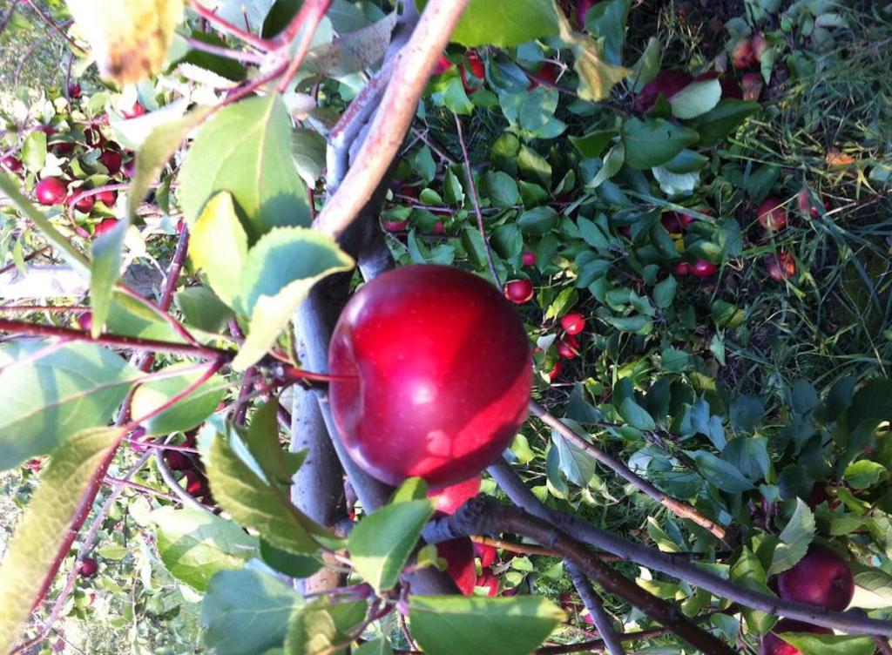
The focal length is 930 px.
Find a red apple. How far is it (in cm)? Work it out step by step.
Pixel: (429, 375)
Edges: (429, 484), (436, 266)
Size in the image = sqrt((436 - 429)^2 + (484 - 266)^2) = 218 px
True size: about 8.1 cm
Distance = focal length * true size / size in the image = 930 * 8.1 / 218 = 34.6 cm
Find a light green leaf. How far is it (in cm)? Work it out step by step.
Pixel: (247, 167)
Edges: (226, 108), (268, 229)
Size in the image = sqrt((268 - 226)^2 + (229 - 108)^2) = 128 px
True size: about 4.2 cm
Distance = focal length * true size / size in the image = 930 * 4.2 / 128 = 30.5 cm
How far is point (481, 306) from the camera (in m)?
0.355
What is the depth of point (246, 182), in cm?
30.7
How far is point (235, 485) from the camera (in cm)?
28.1
